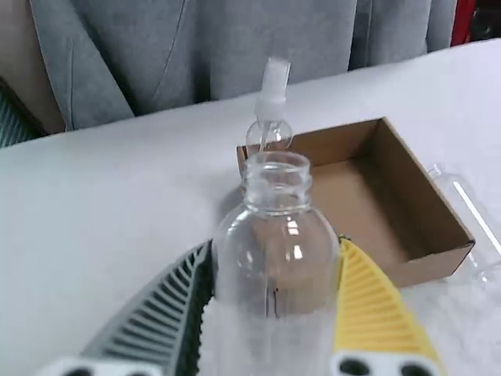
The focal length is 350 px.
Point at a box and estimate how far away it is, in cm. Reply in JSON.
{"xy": [376, 197], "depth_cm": 36.1}
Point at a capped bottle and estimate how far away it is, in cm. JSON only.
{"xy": [270, 110], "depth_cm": 27.8}
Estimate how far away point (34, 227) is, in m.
0.381
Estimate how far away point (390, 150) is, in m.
0.354
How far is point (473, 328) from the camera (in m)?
0.267
